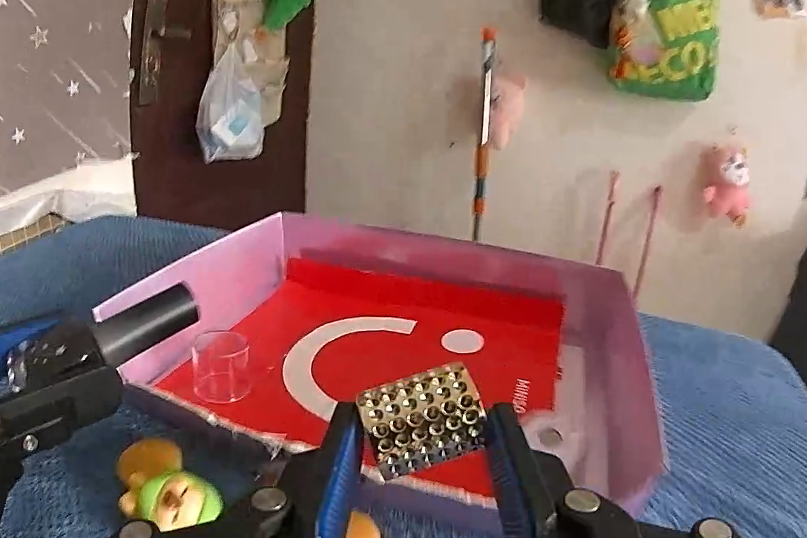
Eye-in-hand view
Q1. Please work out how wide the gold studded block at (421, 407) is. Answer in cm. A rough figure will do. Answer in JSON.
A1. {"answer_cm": 3}

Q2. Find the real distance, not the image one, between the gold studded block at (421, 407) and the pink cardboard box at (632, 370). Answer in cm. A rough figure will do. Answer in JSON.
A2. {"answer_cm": 19}

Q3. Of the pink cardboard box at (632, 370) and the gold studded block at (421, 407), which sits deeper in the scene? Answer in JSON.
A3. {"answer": "pink cardboard box"}

